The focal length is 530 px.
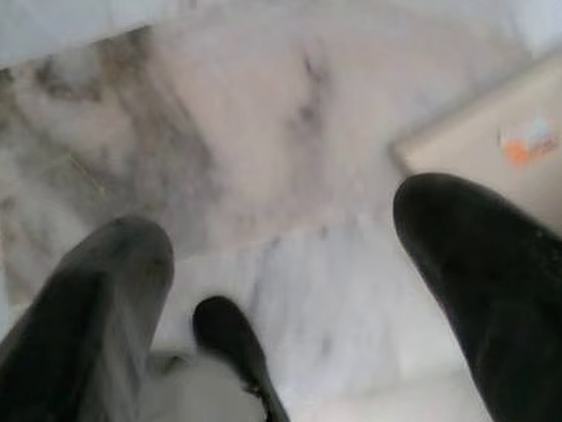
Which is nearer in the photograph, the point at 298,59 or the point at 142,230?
the point at 142,230

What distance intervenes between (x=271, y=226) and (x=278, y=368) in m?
0.17

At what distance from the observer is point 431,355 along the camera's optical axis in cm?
63.4

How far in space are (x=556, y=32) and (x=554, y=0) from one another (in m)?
0.04

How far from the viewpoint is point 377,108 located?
0.66 m

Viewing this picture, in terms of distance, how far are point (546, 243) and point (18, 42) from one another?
0.75 m

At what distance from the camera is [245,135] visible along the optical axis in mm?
661

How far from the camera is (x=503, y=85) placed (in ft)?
2.14

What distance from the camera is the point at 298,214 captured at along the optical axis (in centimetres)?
65.0

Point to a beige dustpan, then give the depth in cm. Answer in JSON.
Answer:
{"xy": [525, 150], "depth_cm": 63.7}

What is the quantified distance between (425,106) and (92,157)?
0.42 metres

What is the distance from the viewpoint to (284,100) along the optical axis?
0.67 meters

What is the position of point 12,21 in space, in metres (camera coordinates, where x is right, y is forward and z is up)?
(-0.359, 0.681, 0.254)

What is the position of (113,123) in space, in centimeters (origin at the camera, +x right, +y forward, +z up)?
(-21.6, 66.5, 11.2)

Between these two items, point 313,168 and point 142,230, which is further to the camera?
point 313,168

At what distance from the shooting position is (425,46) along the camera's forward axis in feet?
2.19

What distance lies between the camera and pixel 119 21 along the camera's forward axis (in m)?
0.68
